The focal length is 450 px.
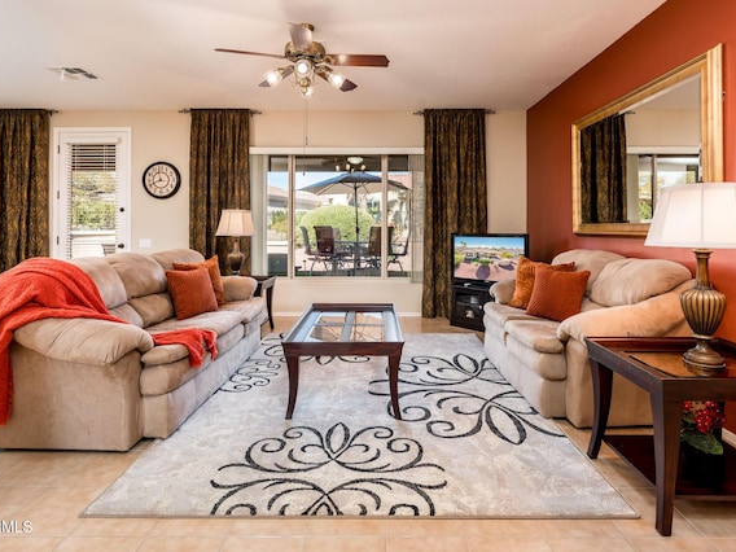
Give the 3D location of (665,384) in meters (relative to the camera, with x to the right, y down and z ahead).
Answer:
(1.08, 0.39, 1.66)

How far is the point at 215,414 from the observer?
2.75 meters

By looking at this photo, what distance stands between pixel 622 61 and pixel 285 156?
13.0 feet

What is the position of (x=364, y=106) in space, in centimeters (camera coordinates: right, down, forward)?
(-5, -217, 572)

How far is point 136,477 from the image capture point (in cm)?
202

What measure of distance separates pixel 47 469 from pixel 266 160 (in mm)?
4597

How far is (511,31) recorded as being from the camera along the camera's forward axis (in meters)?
3.68

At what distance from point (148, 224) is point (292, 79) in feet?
9.25

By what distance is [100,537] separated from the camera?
161 centimetres

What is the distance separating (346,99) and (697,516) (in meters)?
4.99

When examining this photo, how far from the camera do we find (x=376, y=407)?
2890 millimetres

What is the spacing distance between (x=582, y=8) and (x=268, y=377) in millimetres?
3602

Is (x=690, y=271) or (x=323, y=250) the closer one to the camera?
(x=690, y=271)

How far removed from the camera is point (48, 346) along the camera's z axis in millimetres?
2135

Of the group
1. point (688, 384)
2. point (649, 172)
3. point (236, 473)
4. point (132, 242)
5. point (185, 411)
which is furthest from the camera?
point (132, 242)

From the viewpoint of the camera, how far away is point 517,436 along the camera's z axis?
8.27 ft

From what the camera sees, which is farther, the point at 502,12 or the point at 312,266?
the point at 312,266

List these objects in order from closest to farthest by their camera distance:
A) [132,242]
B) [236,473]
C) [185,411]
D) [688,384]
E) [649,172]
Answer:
[688,384] < [236,473] < [185,411] < [649,172] < [132,242]

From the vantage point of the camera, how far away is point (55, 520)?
1704 millimetres

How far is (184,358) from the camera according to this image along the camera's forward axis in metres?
2.51

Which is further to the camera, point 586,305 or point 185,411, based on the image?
point 586,305

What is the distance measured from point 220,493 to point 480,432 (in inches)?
56.3

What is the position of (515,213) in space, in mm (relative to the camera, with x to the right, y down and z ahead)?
(1956, -839, 6024)
